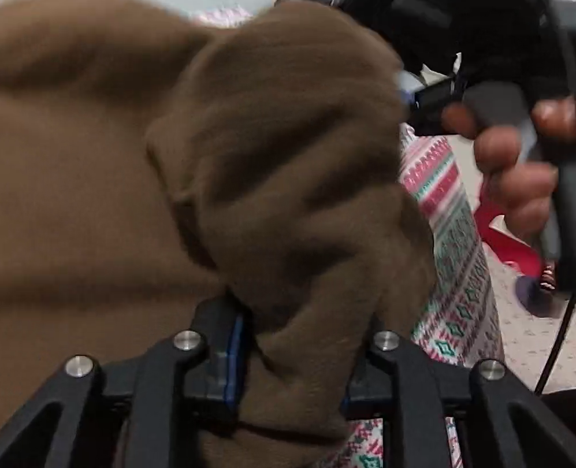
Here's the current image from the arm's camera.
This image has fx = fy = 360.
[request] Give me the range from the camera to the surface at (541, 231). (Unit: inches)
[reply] 4.5 inches
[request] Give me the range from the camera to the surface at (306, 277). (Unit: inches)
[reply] 3.5 inches
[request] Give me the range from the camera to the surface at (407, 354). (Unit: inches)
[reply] 3.2 inches
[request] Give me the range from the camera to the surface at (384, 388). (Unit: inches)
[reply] 3.1 inches
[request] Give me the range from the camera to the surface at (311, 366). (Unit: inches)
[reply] 3.3 inches
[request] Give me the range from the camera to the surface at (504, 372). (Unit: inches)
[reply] 2.8 inches
